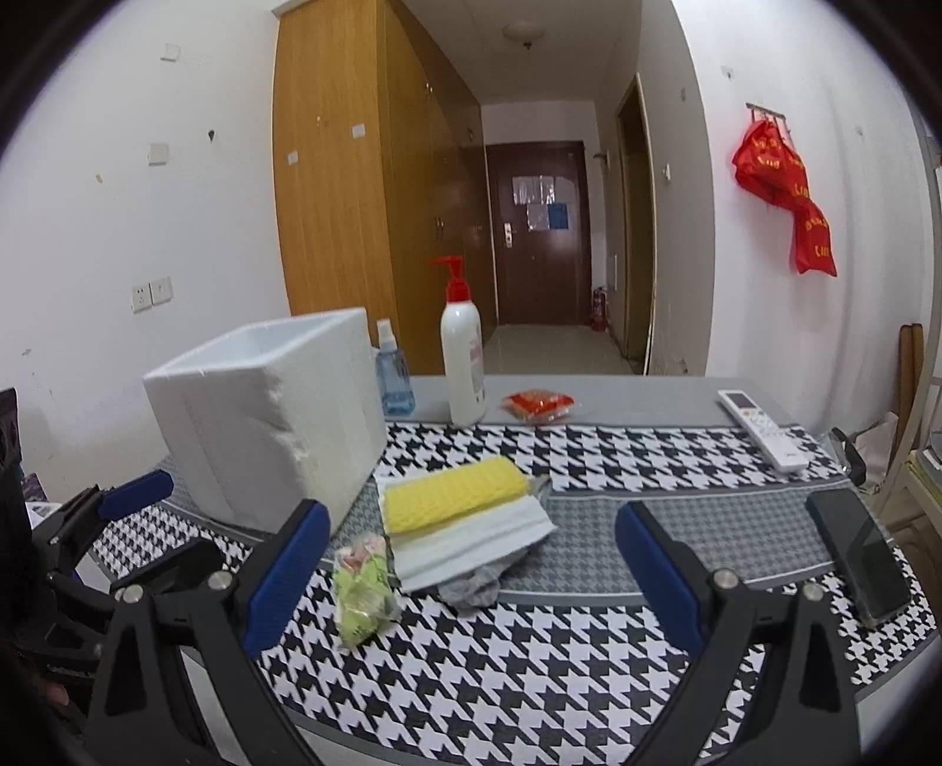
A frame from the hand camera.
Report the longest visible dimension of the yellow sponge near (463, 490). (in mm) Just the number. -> 114
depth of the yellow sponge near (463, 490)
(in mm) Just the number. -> 278
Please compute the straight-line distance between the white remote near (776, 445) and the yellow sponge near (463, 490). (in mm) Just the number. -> 349
